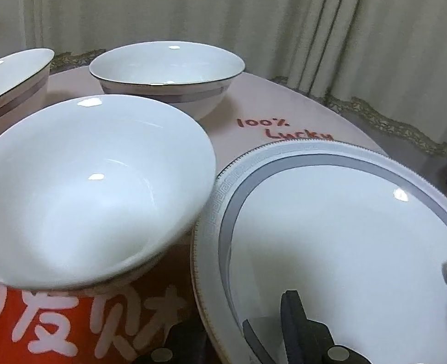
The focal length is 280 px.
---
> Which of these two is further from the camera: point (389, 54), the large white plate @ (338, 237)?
Point (389, 54)
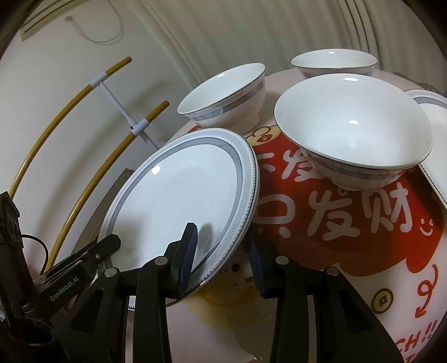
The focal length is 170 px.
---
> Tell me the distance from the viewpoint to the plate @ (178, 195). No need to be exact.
17 cm
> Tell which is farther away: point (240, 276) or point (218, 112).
Point (218, 112)
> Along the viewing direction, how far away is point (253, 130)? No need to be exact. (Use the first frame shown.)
24 cm
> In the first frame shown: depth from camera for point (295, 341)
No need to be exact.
8 cm
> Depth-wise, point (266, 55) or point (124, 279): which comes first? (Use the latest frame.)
Point (124, 279)
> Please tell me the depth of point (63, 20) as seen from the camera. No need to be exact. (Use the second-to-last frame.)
111 cm
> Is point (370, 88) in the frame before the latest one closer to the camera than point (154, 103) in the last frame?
Yep
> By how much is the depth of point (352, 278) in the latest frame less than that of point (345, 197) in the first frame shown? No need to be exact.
10 cm
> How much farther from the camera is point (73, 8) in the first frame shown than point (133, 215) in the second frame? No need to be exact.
88 cm
